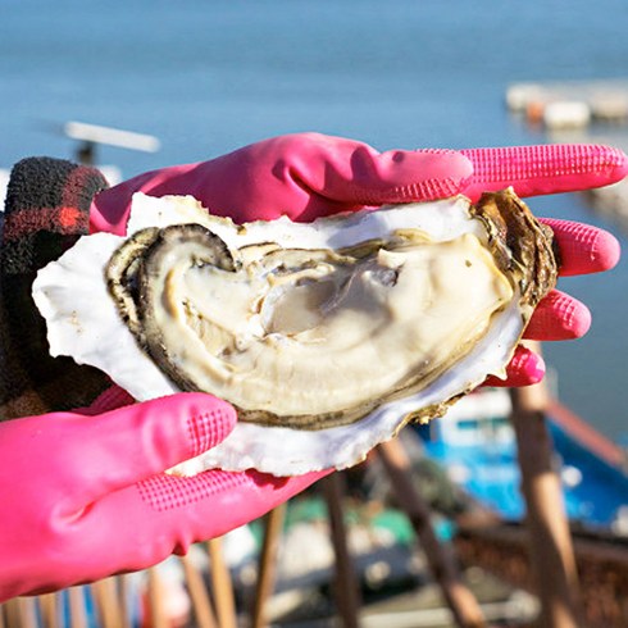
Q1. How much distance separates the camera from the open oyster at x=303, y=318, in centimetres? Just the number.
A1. 70.7

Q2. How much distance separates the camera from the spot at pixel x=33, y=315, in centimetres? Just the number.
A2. 68.4

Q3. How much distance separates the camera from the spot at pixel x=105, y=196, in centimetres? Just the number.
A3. 75.1

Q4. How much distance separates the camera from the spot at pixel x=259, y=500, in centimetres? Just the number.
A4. 64.3

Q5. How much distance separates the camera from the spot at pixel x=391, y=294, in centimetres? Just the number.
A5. 69.2

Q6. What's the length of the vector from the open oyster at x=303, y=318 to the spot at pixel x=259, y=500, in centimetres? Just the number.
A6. 9.0

